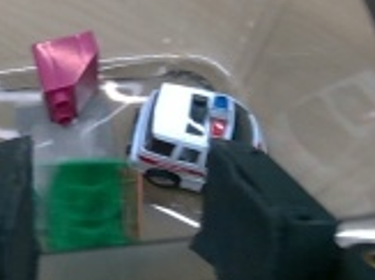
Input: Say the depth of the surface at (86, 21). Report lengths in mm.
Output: 295 millimeters
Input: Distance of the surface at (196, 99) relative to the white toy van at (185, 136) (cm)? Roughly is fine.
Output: 2 centimeters
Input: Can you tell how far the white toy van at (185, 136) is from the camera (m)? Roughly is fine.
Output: 0.22 meters
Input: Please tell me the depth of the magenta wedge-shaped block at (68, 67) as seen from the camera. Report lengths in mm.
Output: 237 millimeters
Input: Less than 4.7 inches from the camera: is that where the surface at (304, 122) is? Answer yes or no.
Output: No
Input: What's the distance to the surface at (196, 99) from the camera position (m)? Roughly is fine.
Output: 0.23 meters
